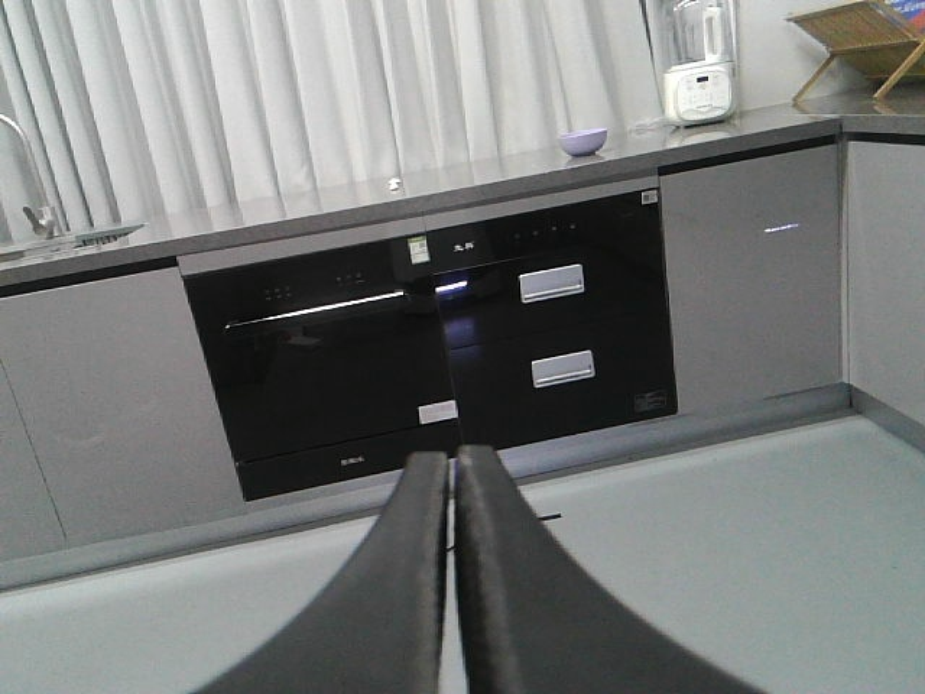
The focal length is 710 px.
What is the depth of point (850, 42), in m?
2.105
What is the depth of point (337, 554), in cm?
176.6
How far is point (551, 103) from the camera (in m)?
2.287
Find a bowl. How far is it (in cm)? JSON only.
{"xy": [580, 143], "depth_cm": 184.0}
